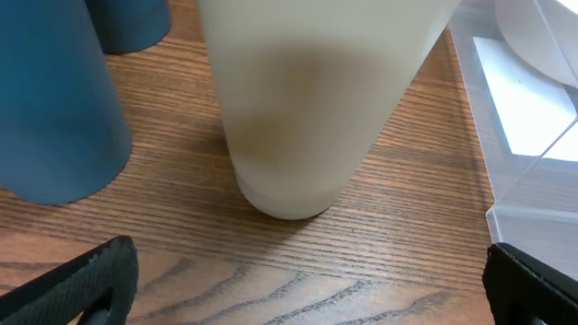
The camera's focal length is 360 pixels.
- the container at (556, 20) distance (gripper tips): 17 centimeters
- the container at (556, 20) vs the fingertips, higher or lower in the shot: higher
